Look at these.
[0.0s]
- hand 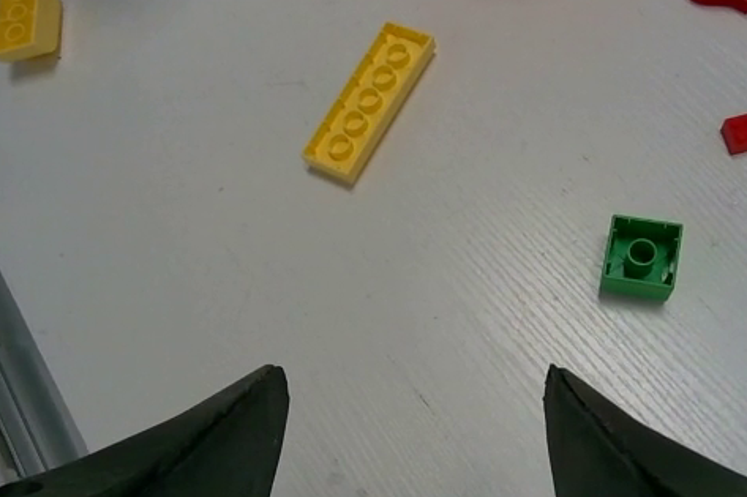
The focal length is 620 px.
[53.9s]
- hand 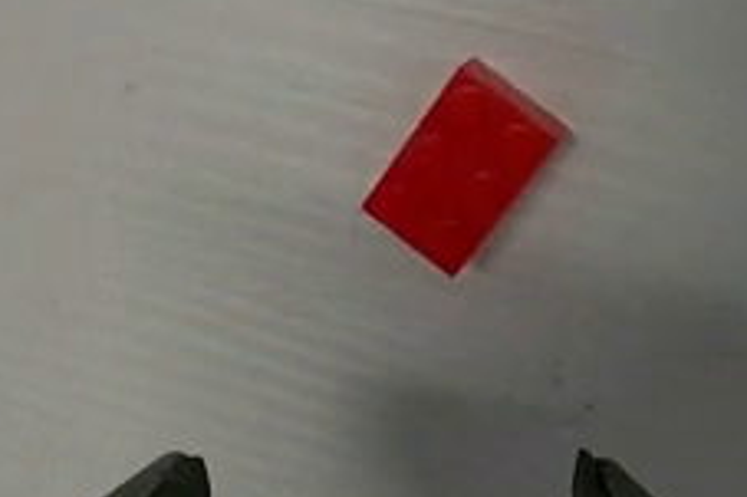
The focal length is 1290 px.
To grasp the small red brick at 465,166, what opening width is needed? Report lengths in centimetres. ~1.7 cm
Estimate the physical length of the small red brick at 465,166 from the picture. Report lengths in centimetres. ~2.5 cm
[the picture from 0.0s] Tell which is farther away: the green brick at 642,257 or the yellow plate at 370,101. the yellow plate
